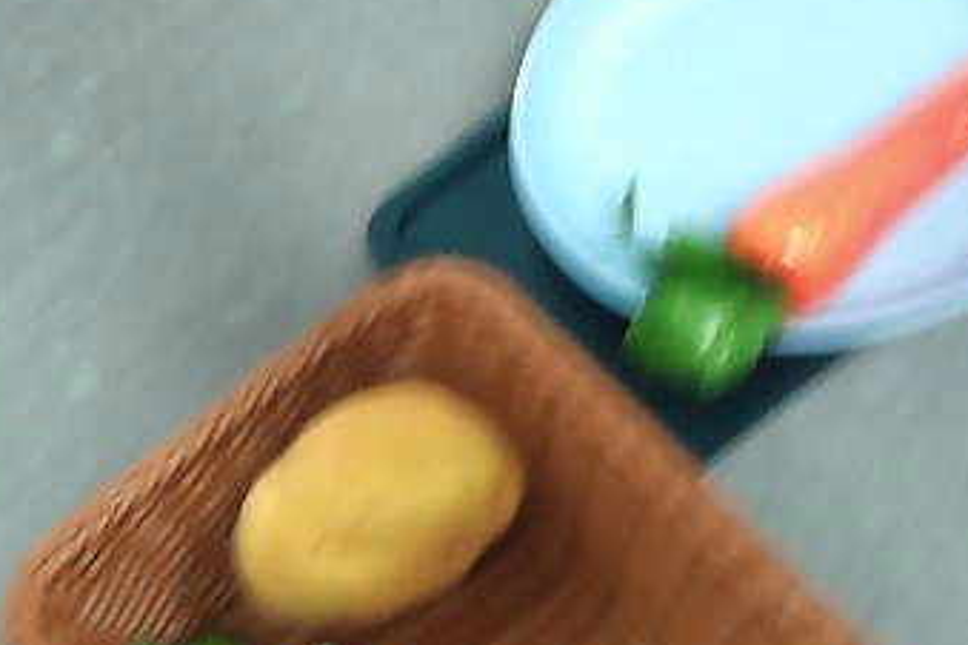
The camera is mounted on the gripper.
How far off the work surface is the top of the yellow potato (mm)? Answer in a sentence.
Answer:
Measured up from the work surface, the highest point of the yellow potato is at 73 mm.
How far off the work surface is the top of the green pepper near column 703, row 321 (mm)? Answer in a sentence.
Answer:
The top of the green pepper near column 703, row 321 is 38 mm above the work surface.
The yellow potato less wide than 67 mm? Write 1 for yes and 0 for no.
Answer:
0
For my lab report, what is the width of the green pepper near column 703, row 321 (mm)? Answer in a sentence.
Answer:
In reality, the green pepper near column 703, row 321 is 42 mm wide.
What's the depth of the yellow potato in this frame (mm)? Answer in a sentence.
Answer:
Measured from the camera, the yellow potato is 387 mm away.
